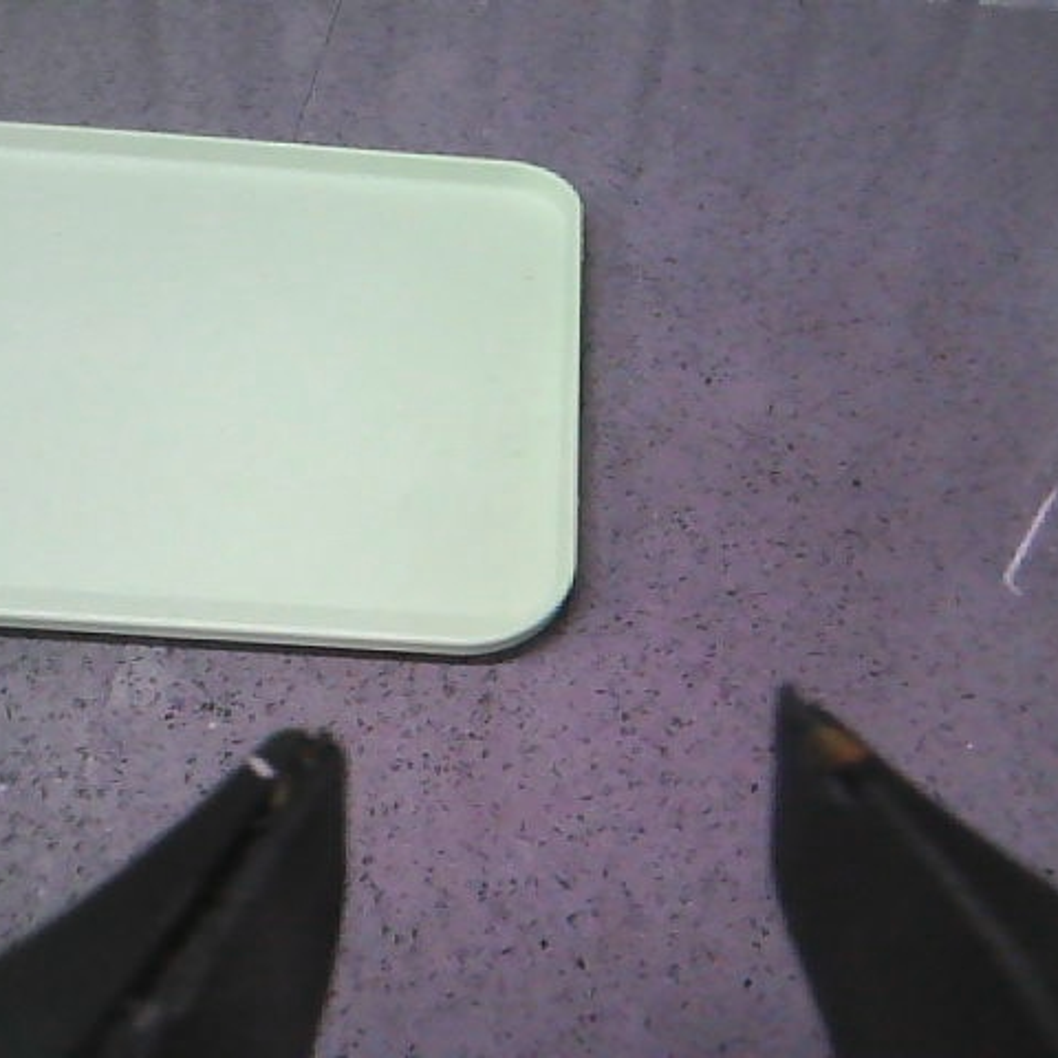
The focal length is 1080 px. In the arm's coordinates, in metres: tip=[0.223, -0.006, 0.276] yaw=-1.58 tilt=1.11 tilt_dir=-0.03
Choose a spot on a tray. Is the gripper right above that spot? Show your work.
Tray: pixel (192, 386)
Going straight down, the gripper lands: below the picture
Error right in the picture ≈ -0.122 m
Error up in the picture ≈ 0.244 m
Picture right, in the arm's axes = (cos(yaw), sin(yaw)) = (cos(-1.58), sin(-1.58)) = (-0.009, -1.000)
Picture up, in the arm's axes = (-sin(yaw), cos(yaw)) = (1.000, -0.009)
Move = error right * picture right + error up * picture up = -0.122 * (-0.009, -1.000) + 0.244 * (1.000, -0.009) = (0.245, 0.120) m
Goal = tip + move = (0.223, -0.006) + (0.245, 0.120) = (0.468, 0.114) m
Distance to move = sqrt(0.245^2 + 0.120^2) = 0.273 m
Lined up (within 0.02 m)? 0.273 >= 0.02, so no
